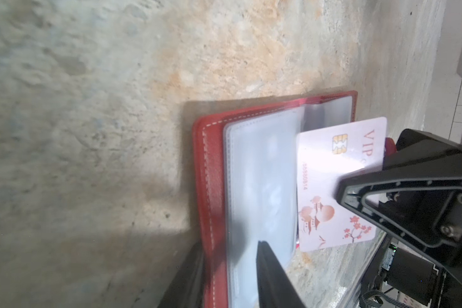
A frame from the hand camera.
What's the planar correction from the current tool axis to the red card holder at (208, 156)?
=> left: 0.8 centimetres, up: 4.1 centimetres
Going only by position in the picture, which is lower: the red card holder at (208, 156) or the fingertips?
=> the fingertips
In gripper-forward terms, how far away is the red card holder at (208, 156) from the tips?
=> 1.1 centimetres
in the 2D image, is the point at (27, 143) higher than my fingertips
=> yes
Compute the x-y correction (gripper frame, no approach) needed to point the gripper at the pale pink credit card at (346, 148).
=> right: 7.3 centimetres, up: 2.1 centimetres
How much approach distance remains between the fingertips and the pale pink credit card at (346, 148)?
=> 4.9 centimetres
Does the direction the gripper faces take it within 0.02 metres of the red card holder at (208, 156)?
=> no
